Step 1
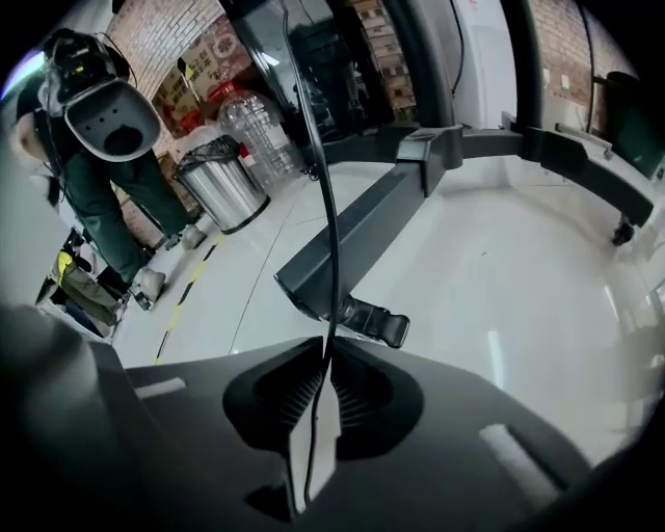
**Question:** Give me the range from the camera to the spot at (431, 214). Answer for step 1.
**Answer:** 24.8 cm

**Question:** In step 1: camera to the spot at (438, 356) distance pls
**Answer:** 13.0 cm

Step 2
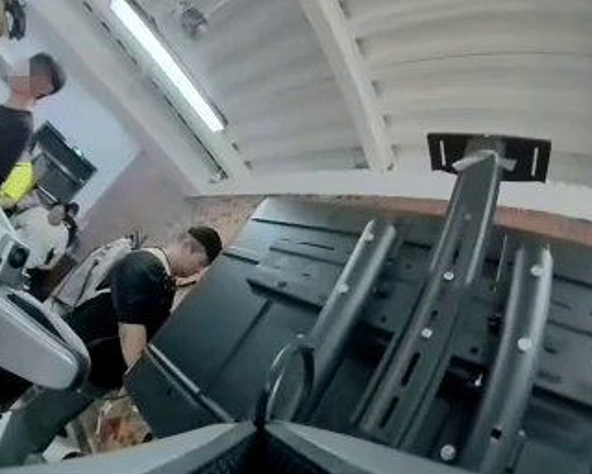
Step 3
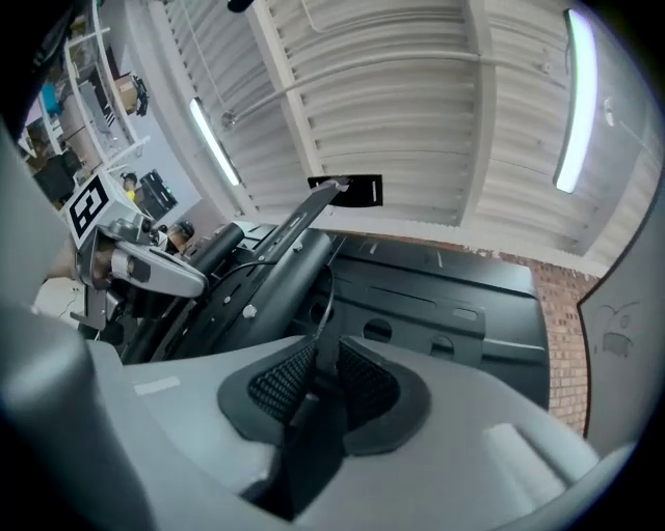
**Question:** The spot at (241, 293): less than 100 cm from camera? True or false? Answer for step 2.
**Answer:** True

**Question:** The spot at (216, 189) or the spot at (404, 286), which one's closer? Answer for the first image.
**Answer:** The spot at (404, 286)

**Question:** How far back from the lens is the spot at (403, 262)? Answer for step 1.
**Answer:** 21.3 cm

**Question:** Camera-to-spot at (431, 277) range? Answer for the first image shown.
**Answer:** 18.4 cm

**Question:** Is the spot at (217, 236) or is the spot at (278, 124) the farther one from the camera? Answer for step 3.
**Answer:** The spot at (278, 124)

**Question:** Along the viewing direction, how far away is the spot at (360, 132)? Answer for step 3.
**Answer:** 112.4 cm

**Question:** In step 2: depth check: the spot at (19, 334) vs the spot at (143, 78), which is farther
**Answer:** The spot at (143, 78)

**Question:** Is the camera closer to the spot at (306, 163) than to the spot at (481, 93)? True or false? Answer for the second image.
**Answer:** False

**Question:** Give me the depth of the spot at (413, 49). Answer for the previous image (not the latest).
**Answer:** 135.4 cm

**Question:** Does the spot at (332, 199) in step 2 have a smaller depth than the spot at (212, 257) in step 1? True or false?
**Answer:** False

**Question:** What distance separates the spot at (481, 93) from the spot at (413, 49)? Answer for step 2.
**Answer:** 42.4 cm

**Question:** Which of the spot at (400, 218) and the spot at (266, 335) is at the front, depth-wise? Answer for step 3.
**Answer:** The spot at (266, 335)

